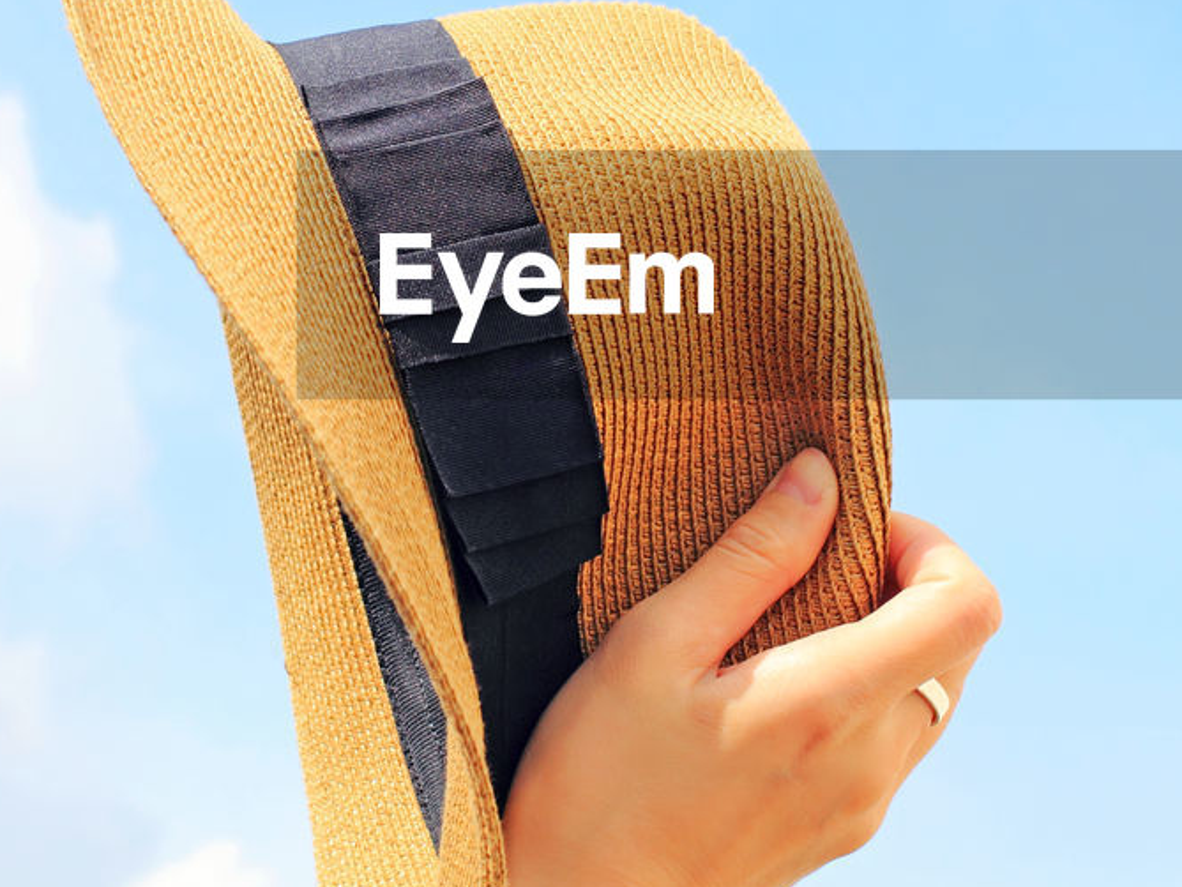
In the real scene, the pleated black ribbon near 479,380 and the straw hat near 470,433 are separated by 1.3 cm, point to point.
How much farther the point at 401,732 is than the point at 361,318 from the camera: 9.4 cm.
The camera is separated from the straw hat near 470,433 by 61.1 cm.
